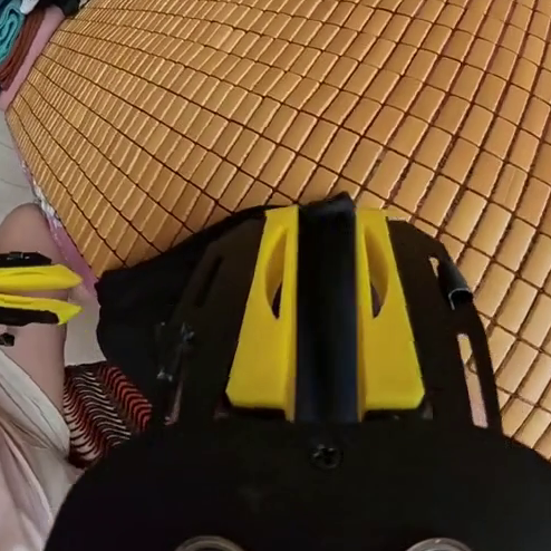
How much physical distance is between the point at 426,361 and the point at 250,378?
4.0cm

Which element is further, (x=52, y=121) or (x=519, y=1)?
(x=52, y=121)

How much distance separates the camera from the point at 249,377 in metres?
0.070

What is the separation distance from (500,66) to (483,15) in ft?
0.237

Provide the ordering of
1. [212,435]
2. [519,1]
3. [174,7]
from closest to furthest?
[212,435] < [519,1] < [174,7]

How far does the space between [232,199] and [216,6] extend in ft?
0.988

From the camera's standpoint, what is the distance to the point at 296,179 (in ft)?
0.857

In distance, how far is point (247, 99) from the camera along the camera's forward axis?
0.289 m

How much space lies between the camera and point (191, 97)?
321 mm

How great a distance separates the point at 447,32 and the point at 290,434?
13.37 inches

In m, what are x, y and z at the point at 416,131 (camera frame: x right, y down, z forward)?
(0.116, -0.117, 0.221)

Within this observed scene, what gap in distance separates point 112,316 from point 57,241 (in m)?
0.230

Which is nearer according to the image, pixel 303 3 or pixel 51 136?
pixel 303 3

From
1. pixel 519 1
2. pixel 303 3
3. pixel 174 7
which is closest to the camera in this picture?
pixel 519 1

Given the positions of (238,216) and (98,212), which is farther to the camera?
(98,212)

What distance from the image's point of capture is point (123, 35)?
405mm

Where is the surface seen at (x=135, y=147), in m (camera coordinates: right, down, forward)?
(-0.178, -0.148, 0.349)

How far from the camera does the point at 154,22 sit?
37.6 cm

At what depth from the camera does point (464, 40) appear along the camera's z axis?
20.1 centimetres

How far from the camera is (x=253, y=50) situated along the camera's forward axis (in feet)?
0.968

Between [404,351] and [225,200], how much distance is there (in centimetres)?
24.9

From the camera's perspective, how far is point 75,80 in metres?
0.445

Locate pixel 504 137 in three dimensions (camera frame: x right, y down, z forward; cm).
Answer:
(18.6, -10.6, 19.1)
